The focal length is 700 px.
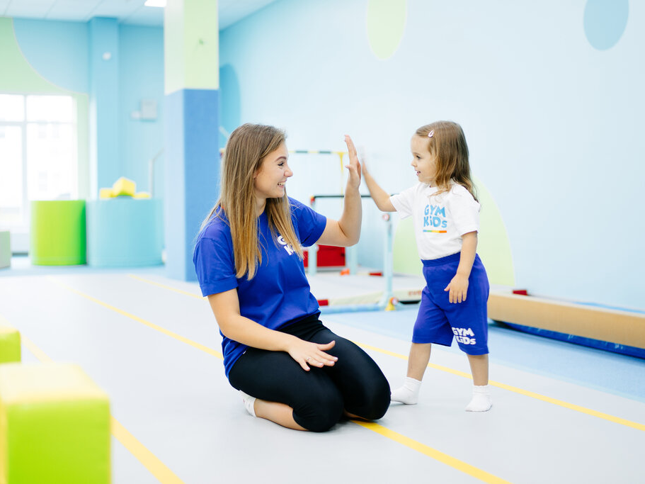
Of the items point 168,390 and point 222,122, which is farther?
point 222,122

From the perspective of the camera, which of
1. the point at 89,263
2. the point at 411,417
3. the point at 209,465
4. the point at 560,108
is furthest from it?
the point at 89,263

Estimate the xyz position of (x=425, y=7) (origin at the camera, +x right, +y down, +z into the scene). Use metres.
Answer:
(0.93, -2.13, 6.36)

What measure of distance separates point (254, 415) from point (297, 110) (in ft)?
22.6

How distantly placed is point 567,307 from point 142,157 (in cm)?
882

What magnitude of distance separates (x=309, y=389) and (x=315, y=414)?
0.08 m

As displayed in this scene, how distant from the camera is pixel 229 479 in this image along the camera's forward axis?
6.33ft

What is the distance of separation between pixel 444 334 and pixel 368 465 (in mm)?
760

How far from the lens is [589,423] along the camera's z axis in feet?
7.99

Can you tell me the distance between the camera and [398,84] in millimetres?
6786

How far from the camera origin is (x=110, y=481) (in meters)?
1.35

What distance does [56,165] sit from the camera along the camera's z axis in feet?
37.5

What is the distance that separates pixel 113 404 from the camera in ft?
8.79

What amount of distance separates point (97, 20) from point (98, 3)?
90 cm

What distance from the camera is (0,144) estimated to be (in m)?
11.0

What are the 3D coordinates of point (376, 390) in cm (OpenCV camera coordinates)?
(18, 50, 235)

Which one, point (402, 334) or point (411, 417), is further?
point (402, 334)

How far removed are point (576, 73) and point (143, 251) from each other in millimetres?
5299

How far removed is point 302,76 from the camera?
8817 mm

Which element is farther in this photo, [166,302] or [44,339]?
[166,302]

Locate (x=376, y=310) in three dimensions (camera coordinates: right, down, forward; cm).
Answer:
(38, 49, 500)

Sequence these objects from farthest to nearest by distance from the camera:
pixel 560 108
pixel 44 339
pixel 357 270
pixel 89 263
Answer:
pixel 89 263 > pixel 357 270 > pixel 560 108 > pixel 44 339

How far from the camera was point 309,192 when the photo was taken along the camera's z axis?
882cm
